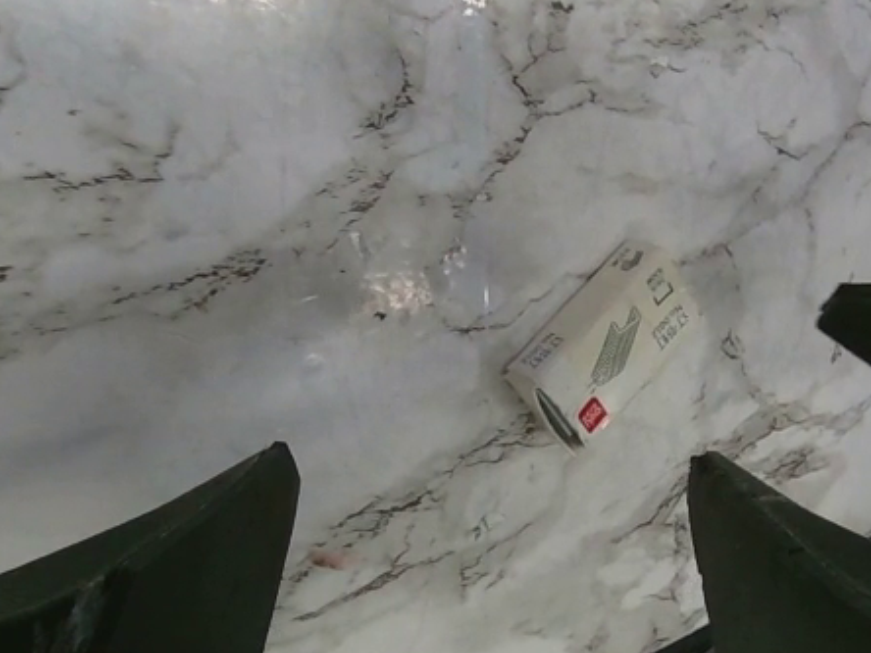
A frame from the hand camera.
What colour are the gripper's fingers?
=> Black.
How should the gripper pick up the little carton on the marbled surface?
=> Grip it gently across its narrower sides so the thin cardboard isn't crushed and the contents don't spill out.
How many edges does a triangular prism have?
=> A triangular prism has nine edges.
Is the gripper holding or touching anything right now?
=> No, nothing.
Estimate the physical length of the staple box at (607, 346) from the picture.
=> around 6.0 cm
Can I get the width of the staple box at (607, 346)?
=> around 3.4 cm
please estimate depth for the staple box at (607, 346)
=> around 21.7 cm
